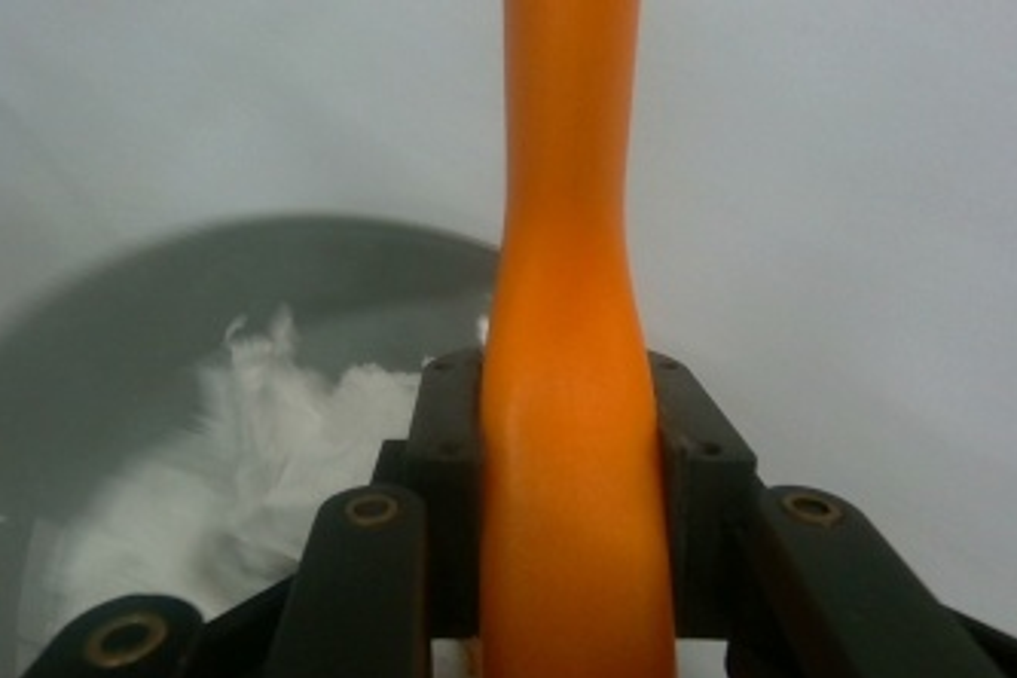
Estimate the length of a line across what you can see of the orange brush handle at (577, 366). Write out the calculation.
Actual size ≈ 2.2 cm
Edges: (485, 369), (647, 364)
Size in pixels = √((647 - 485)² + (369 - 364)²) = 162 px
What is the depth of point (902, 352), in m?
0.150
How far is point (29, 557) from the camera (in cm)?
17.9
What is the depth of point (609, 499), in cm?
7.8
